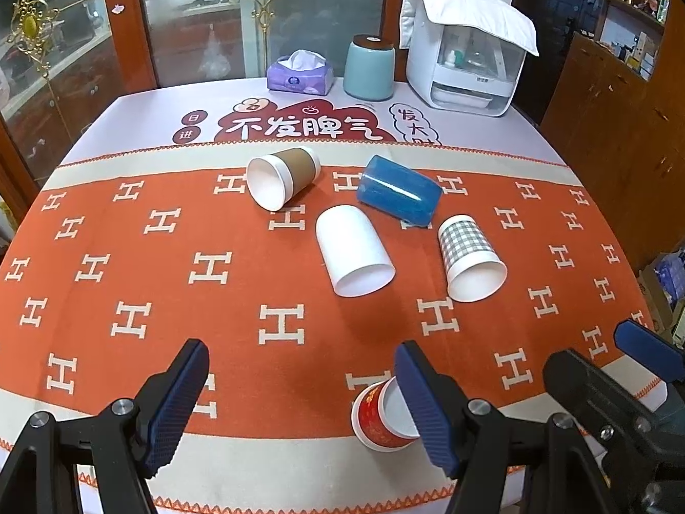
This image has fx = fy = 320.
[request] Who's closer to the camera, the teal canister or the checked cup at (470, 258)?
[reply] The checked cup
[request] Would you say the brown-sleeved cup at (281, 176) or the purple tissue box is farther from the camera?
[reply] The purple tissue box
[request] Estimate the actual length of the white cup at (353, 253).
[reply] Roughly 4.2 in
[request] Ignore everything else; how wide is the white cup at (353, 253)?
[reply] Roughly 2.6 in
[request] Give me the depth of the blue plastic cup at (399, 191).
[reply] Roughly 15.2 in
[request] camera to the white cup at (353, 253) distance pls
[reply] Roughly 12.4 in
